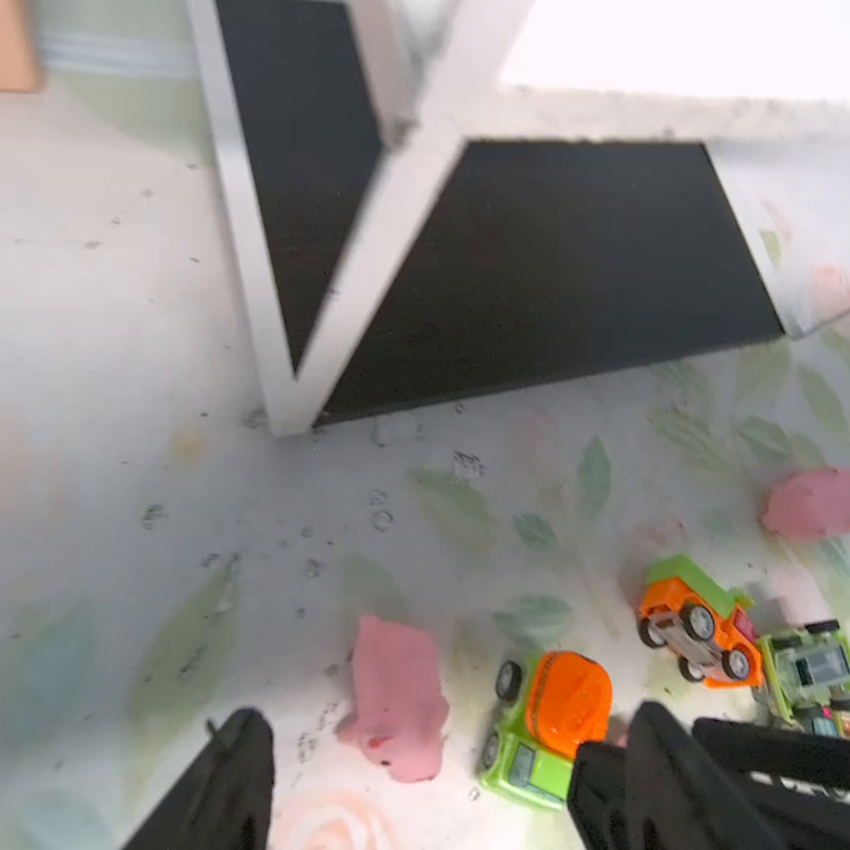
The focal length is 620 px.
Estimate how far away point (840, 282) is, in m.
0.394
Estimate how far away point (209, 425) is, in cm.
22.8
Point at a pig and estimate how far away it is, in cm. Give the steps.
Position in the image: (390, 729)
Opposite edges: (354, 694), (448, 708)
Span in the image = sqrt((448 - 354)^2 + (708 - 694)^2) = 95 px
Physical span: about 3.0 cm
Depth = focal length * physical span / span in the image = 620 * 3.0 / 95 = 19.6 cm
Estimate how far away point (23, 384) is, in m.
0.211
